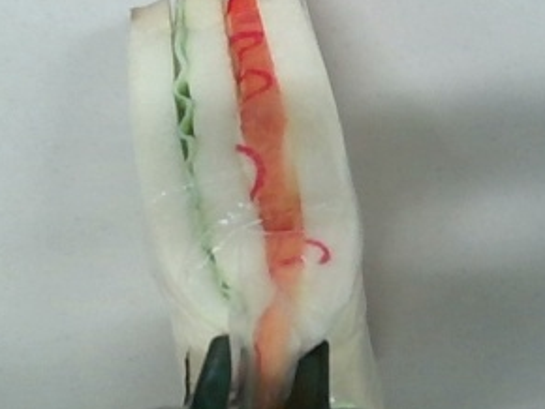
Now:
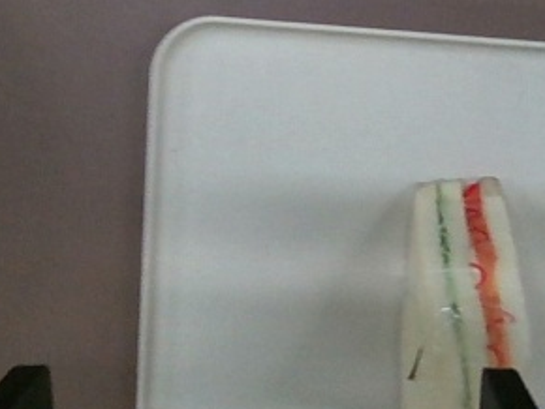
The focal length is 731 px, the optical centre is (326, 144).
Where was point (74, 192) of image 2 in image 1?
out of view
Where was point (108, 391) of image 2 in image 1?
out of view
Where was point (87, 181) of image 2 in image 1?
out of view
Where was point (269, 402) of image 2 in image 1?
out of view
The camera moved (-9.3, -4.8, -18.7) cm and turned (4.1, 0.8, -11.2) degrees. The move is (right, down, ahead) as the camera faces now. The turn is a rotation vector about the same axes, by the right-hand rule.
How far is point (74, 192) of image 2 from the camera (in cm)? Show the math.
Match in image 1: out of view, so can't triangulate
Depth by eye ≈ 41.6 cm
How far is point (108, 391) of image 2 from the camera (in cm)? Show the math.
Match in image 1: out of view, so can't triangulate
Depth by eye ≈ 43.1 cm
